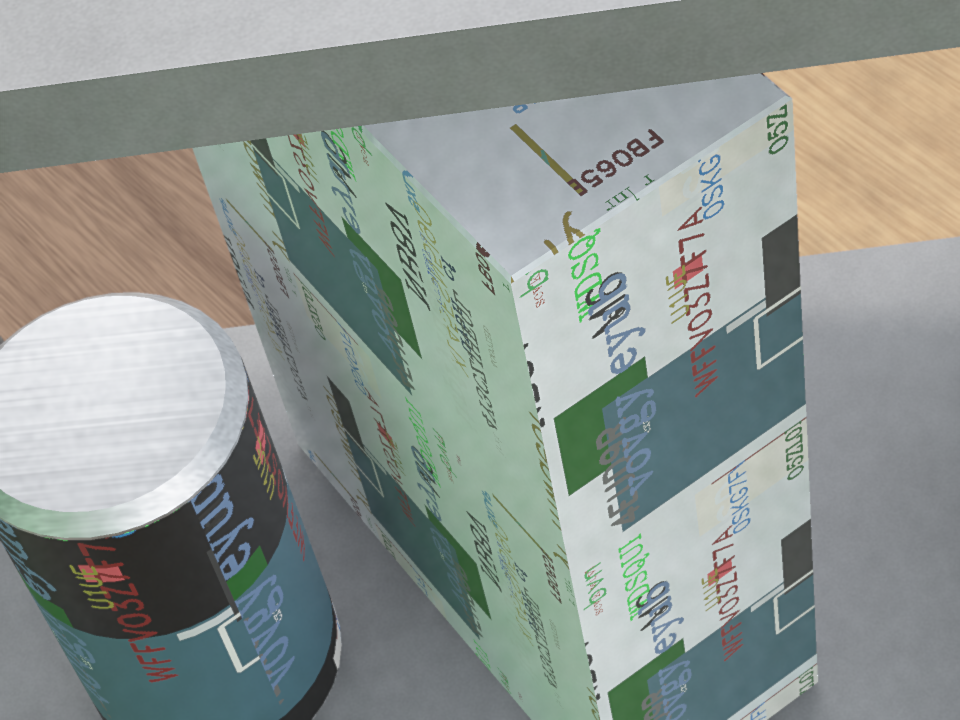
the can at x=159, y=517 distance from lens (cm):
51
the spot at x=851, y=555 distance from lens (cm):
61
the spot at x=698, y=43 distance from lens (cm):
33
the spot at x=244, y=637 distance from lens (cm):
55
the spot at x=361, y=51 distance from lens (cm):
33
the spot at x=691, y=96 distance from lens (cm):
42
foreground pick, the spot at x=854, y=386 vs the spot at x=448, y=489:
spot at x=448, y=489
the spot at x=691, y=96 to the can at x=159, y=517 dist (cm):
16
